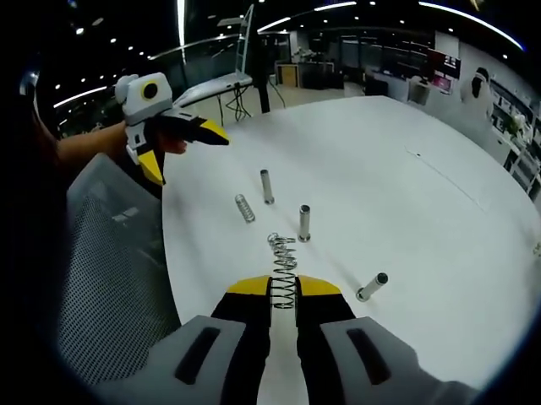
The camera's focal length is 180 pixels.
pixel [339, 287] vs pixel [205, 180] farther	pixel [205, 180]
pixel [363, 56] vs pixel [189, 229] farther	pixel [363, 56]
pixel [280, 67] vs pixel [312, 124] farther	pixel [280, 67]
